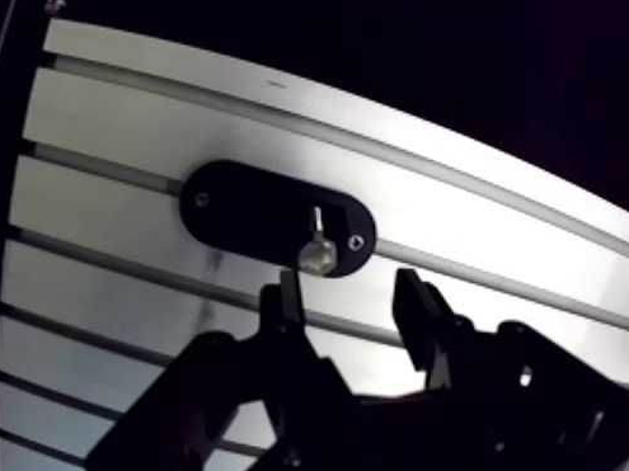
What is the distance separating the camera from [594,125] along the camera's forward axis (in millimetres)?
273

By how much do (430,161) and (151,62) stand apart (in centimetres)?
16.0

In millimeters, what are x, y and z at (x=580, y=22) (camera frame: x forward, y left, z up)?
(257, -173, 135)

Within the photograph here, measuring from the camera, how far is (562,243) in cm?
28.5

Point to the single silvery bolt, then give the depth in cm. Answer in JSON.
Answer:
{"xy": [315, 245], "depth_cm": 21.0}

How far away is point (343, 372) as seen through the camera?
0.283 meters

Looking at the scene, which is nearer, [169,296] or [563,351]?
[563,351]

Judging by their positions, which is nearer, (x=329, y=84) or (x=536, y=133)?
(x=329, y=84)

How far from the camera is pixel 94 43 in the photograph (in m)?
0.225

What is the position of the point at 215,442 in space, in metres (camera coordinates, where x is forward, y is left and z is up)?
(0.120, 0.026, -0.056)

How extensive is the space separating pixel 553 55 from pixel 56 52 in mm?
289

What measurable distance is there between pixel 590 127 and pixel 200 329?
0.272m

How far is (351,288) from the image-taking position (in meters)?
0.272

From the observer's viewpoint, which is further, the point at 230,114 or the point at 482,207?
the point at 482,207

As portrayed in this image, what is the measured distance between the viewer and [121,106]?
0.234m

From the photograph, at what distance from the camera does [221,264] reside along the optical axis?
0.259m

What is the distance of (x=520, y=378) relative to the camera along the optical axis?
0.131m

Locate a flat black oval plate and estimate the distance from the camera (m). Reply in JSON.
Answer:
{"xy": [247, 213], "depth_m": 0.245}

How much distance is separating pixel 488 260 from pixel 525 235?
1.16 inches
